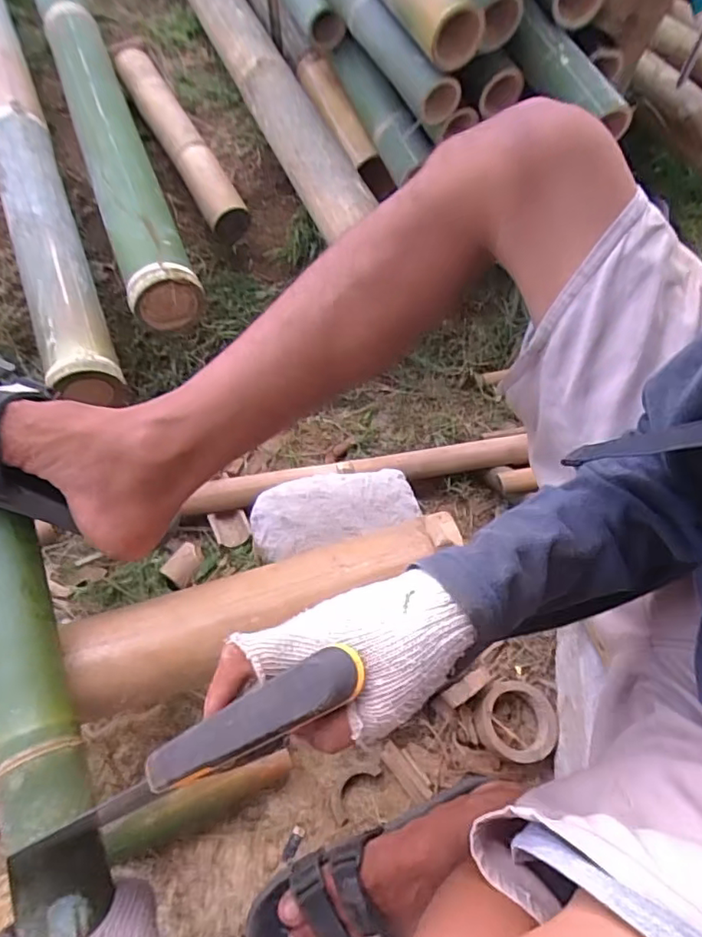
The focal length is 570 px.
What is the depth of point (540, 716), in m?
0.587
